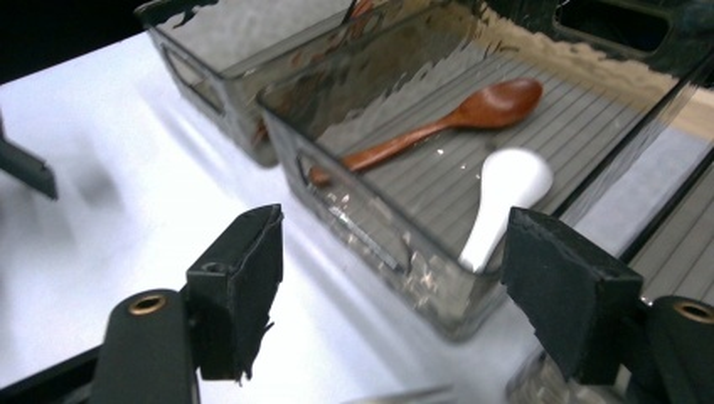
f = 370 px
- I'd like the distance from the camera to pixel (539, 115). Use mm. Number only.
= 280
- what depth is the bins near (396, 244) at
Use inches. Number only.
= 6.3
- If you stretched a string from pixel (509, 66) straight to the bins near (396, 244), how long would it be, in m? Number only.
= 0.248
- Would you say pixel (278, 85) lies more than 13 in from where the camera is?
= no
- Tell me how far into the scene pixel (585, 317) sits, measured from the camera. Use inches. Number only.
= 2.7
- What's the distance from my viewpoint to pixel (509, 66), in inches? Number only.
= 12.8
